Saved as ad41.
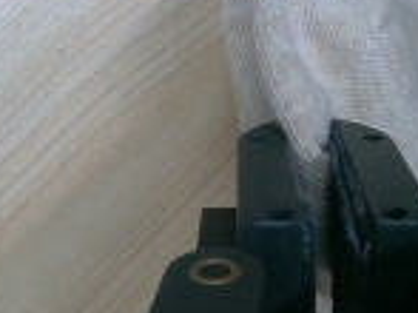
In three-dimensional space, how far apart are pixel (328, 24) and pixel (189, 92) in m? 0.039 m
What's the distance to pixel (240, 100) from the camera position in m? 0.140 m
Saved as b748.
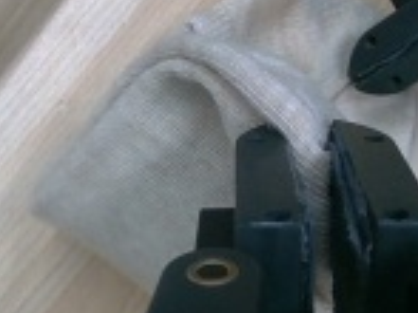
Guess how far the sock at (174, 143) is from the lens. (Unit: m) 0.138 m
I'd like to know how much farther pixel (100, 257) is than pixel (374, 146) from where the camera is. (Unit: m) 0.062 m
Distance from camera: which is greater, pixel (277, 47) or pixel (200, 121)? pixel (277, 47)
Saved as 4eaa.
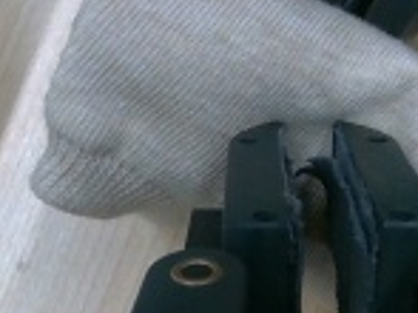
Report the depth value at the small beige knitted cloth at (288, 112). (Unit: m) 0.104 m
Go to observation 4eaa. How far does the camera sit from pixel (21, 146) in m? 0.155 m
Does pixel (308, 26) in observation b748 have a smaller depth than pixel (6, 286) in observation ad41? no
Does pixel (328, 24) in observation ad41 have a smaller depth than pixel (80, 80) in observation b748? yes
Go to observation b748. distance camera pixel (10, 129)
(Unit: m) 0.167 m
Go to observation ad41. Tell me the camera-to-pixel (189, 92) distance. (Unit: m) 0.145 m
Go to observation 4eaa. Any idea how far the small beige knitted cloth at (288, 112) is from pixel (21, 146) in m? 0.078 m
